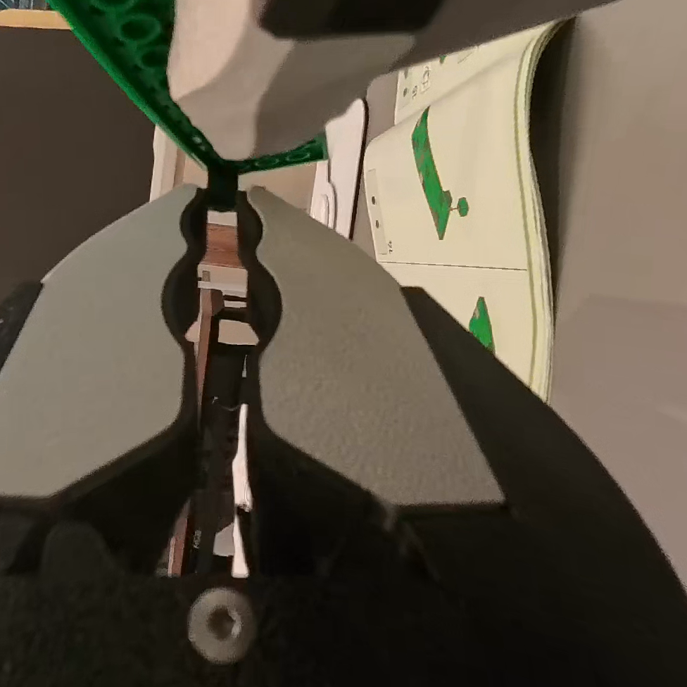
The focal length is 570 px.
Prompt: Please tell me the depth of the point at column 481, row 459 as seen from the camera.
Options: 7.8 centimeters | 4.6 centimeters
Response: 7.8 centimeters

Prompt: distance camera the point at column 401, row 310
Options: 1.2 centimeters | 4.7 centimeters | 2.3 centimeters | 9.6 centimeters
Response: 9.6 centimeters

Prompt: distance camera the point at column 121, row 115
Options: 45.3 centimeters | 85.9 centimeters | 12.6 centimeters | 23.8 centimeters
Response: 45.3 centimeters

Prompt: Report the depth value at the point at column 425, row 44.
Options: 5.9 centimeters | 8.4 centimeters
Response: 5.9 centimeters

Prompt: Farther one, the point at column 50, row 538 or the point at column 294, row 353?
Options: the point at column 294, row 353 | the point at column 50, row 538
Response: the point at column 294, row 353

Prompt: Estimate how far from the lens the point at column 508, row 354 is.
Options: 12.6 centimeters | 91.3 centimeters | 24.4 centimeters | 47.2 centimeters
Response: 24.4 centimeters

